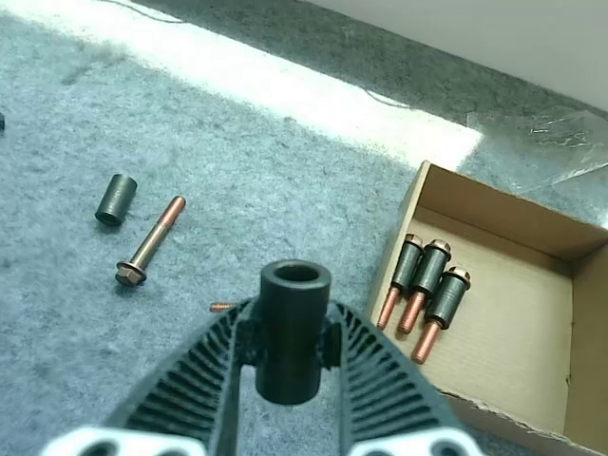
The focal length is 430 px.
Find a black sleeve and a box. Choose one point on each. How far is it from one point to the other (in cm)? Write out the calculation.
Black sleeve: at (295, 352), depth ≈ 11.5 cm
Box: at (518, 318), depth ≈ 31.3 cm
Offset in the image plane ≈ 15.6 cm
Depth offset = 31.3 − 11.5 = 19.8 cm
Distance = √(offset in the image plane² + depth offset²) = √(15.6² + 19.8²) = 25.2 cm
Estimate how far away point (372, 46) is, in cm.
45.4
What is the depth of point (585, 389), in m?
0.274
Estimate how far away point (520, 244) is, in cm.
34.6
